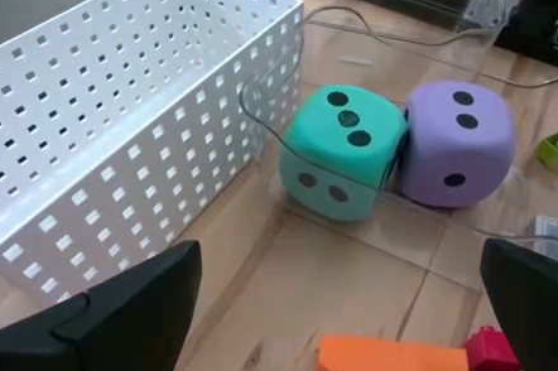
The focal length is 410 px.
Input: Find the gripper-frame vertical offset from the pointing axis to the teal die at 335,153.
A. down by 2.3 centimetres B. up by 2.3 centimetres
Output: A.
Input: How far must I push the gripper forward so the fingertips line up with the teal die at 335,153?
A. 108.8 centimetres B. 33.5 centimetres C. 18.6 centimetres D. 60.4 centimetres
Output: C.
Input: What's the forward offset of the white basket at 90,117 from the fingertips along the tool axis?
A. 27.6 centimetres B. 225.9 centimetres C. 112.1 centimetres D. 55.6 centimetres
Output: A.
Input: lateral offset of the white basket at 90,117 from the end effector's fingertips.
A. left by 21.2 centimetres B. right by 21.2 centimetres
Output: A.
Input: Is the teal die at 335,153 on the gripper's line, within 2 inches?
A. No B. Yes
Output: B.
